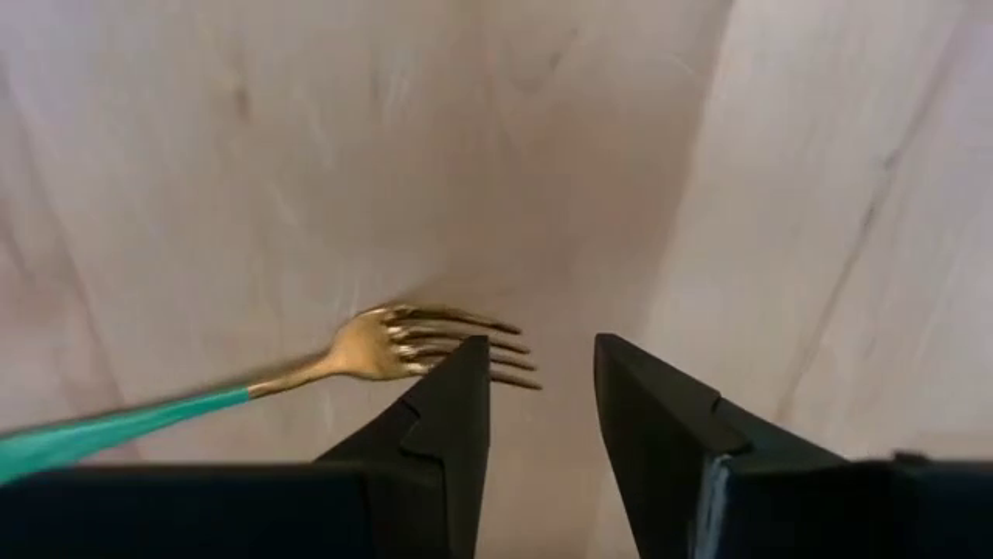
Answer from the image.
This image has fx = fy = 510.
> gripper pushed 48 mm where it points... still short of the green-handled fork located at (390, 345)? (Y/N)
N
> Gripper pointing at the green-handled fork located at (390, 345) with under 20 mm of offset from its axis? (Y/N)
N
